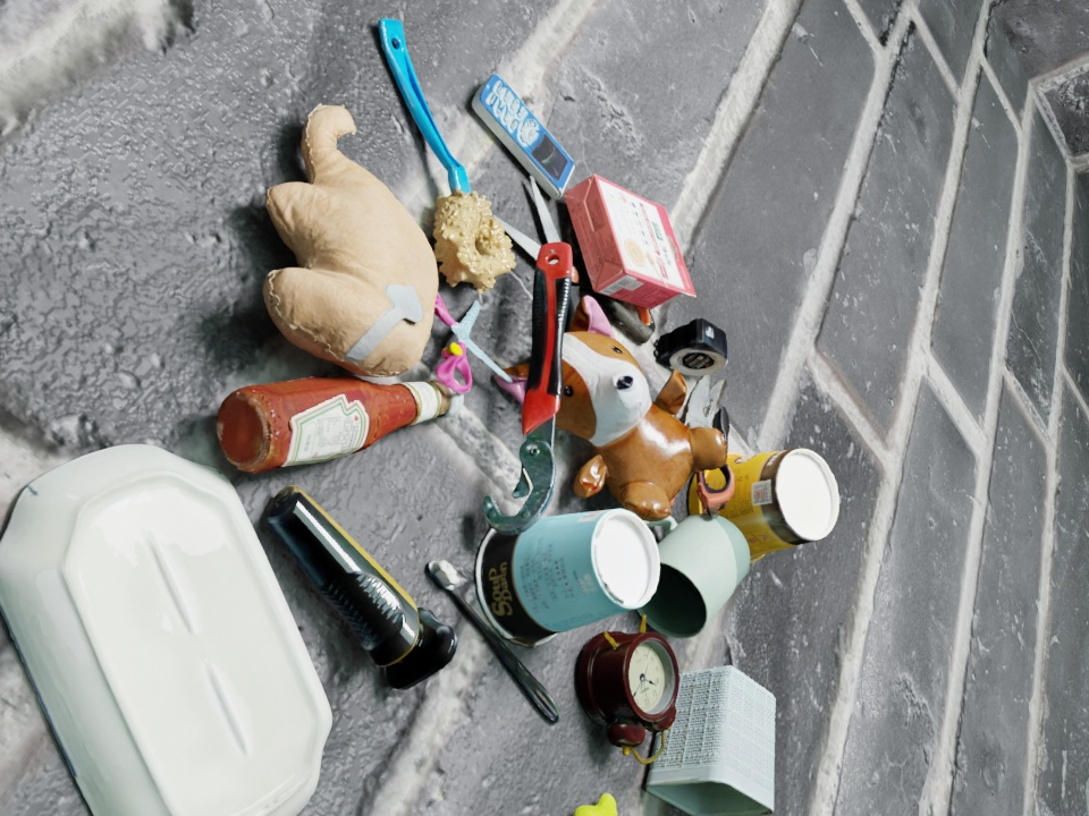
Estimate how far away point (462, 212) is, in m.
0.878
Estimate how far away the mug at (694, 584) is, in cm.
99.0
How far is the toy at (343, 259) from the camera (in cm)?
77.6
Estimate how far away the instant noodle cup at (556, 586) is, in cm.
84.0
